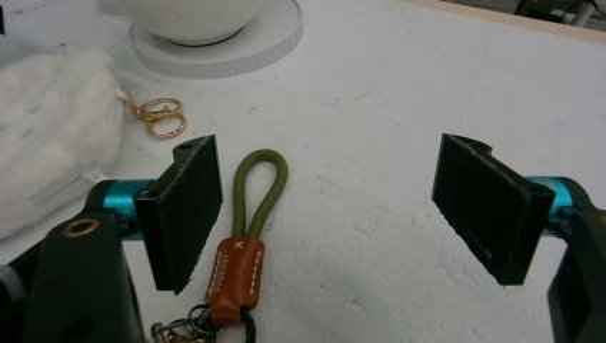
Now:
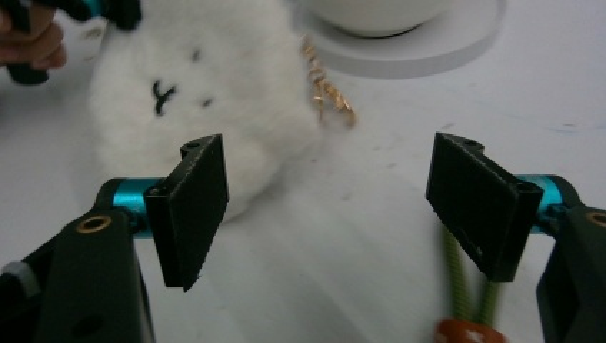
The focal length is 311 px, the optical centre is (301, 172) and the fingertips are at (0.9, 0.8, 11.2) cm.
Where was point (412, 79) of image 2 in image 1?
[232, 76]
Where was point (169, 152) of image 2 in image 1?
out of view
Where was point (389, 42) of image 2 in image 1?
[213, 48]
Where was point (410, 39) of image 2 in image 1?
[230, 44]
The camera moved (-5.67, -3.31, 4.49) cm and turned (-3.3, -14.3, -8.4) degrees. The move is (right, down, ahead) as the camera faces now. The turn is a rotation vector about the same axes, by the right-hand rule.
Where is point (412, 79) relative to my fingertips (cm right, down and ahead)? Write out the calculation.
Same point in image 1: (232, 76)
Lens distortion: small
Without the rotation = (232, 76) rotated by (3.3, 14.3, 8.4) degrees = (326, 54)
Parallax in x = 326 − 412 = -86 px
Pixels from centre = 326 − 301 = 25 px
Depth = (focal length × move right − pixels from centre × move ahead) / parallax = (311 × (-5.67) − 25 × 4.49) / (-86) = (-1763.37 − 112.25) / (-86) = -1875.62 / (-86) = 21.8 cm
Right of the camera = (x − centre x) × depth / focal length = (412 − 301) × 21.8 / 311 = 7.8 cm
Down from the camera = (y − centre y) × depth / focal length = (79 − 172) × 21.8 / 311 = -6.5 cm
Offset = (right, down, depth) − fingertips = (7.8, -6.5, 21.8) − (0.9, 0.8, 11.2) = (6.9, -7.3, 10.6) cm
Between the fingers? no
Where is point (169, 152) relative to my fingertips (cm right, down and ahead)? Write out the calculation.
Same point in image 1: out of view, so can't triangulate
Estimated depth ≈ 18.3 cm
Right of the camera = (x − centre x) × depth / focal length = (169 − 301) × 18.3 / 311 = -7.8 cm
Down from the camera = (y − centre y) × depth / focal length = (152 − 172) × 18.3 / 311 = -1.2 cm
Offset = (right, down, depth) − fingertips = (-7.8, -1.2, 18.3) − (0.9, 0.8, 11.2) = (-8.7, -2.0, 7.1) cm
Between the fingers? no
